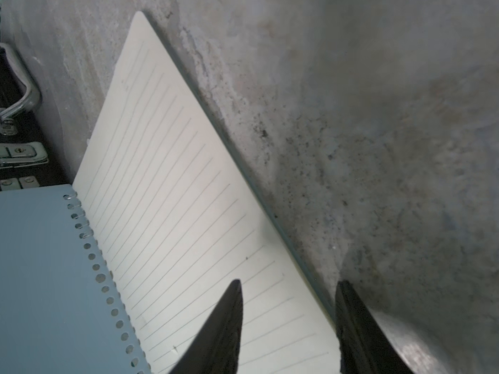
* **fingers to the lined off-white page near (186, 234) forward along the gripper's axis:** 2 in
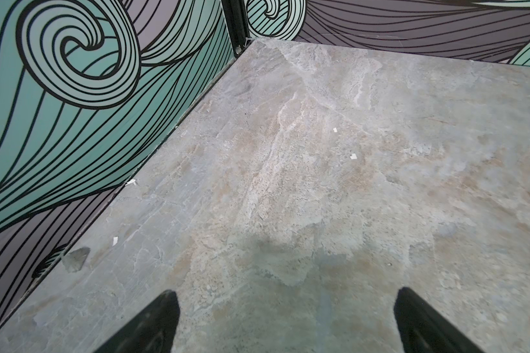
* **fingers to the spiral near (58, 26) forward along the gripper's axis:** 7 in
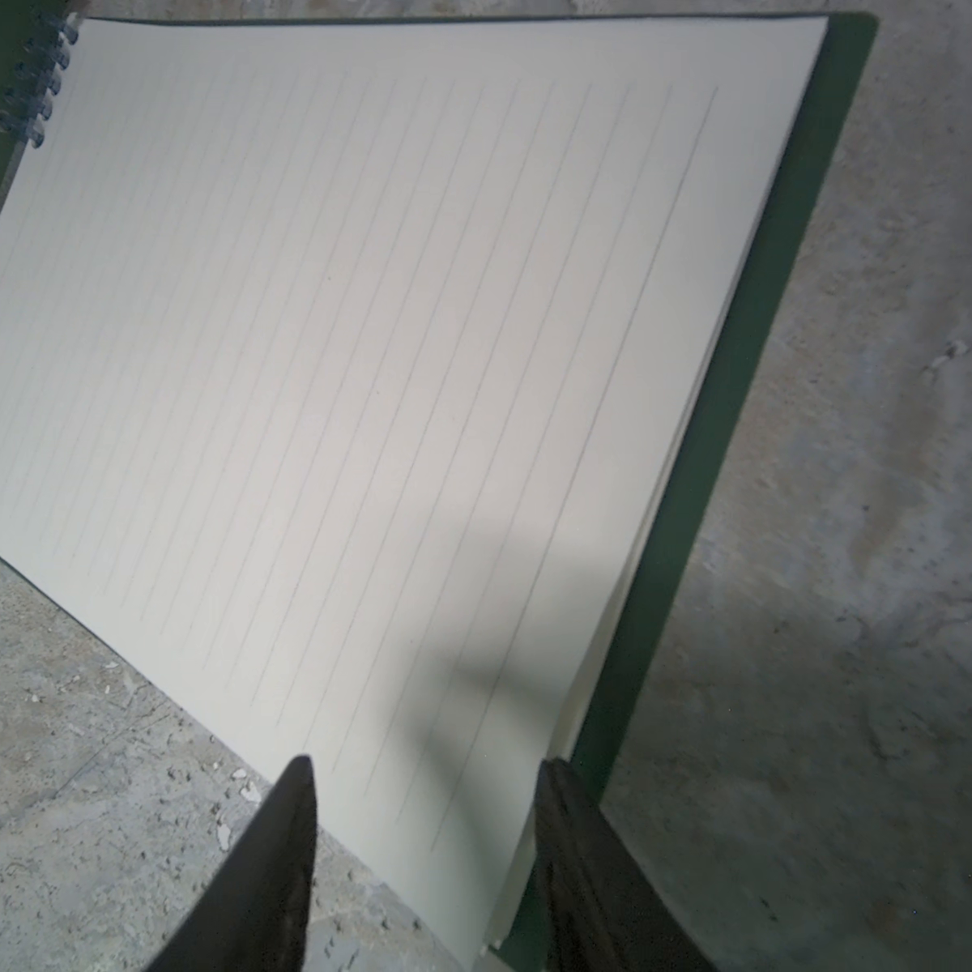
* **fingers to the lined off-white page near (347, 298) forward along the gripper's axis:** 3 in
